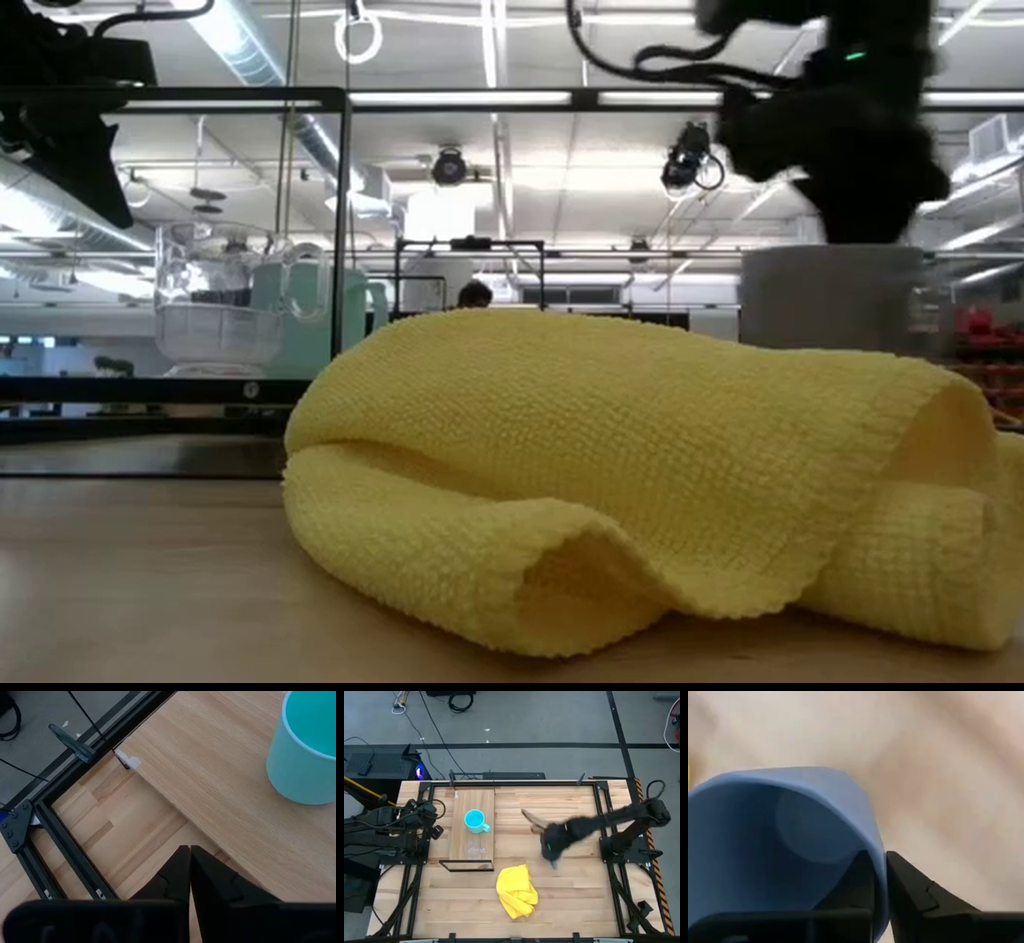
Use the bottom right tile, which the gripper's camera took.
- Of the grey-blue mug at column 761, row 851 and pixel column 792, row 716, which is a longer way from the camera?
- Pixel column 792, row 716.
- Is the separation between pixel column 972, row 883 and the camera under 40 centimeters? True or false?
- True.
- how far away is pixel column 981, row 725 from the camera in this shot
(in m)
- ~0.192 meters.
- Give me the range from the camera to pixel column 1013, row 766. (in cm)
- ~19.9 centimeters.
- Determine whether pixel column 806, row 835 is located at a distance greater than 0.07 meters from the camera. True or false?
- True.
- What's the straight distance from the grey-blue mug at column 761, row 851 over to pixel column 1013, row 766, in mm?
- ~206 millimeters.
